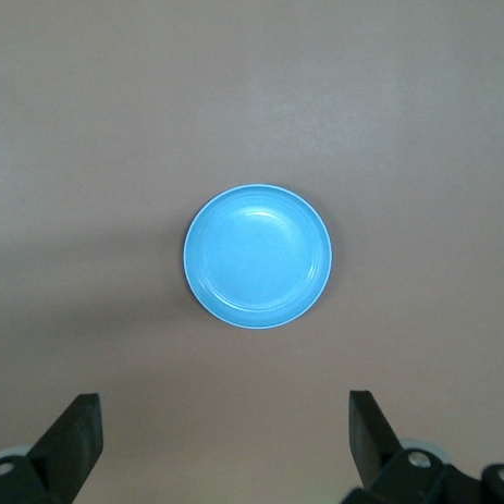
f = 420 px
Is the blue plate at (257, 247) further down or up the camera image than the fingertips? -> Up.
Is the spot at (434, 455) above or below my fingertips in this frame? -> Below.
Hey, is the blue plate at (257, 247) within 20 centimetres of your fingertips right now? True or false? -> False.
